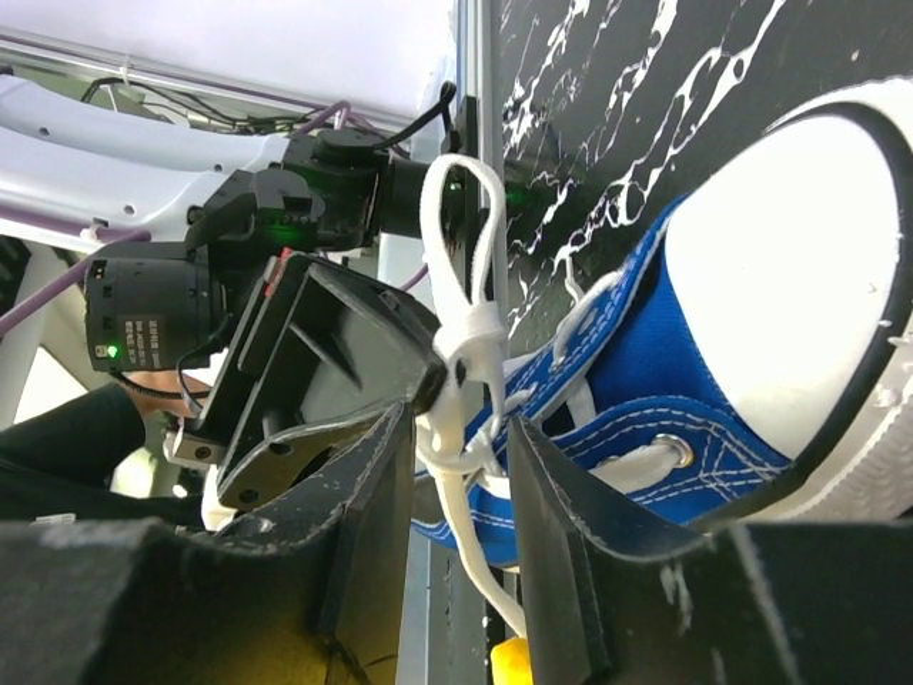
Q: Distance, please: fingertips to the shoe. Measure in centimetres. Digits only.
A: 6.7
